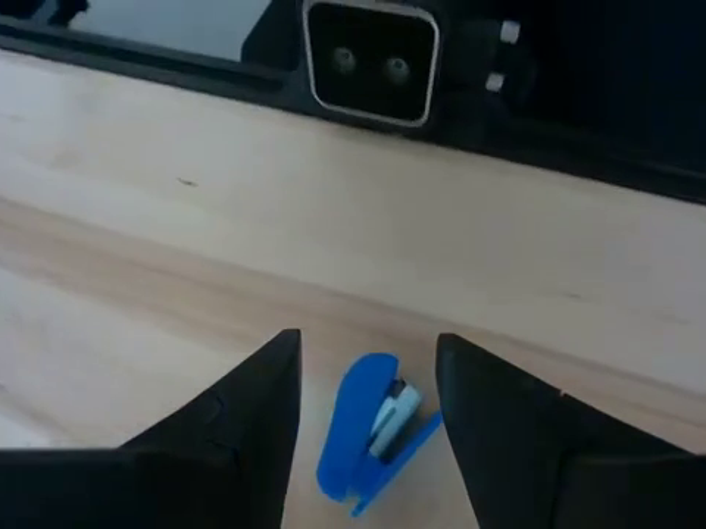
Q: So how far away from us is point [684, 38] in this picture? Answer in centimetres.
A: roughly 18.6 centimeters
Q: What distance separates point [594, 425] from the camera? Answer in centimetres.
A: roughly 6.6 centimeters
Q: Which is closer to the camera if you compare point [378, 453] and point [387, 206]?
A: point [378, 453]
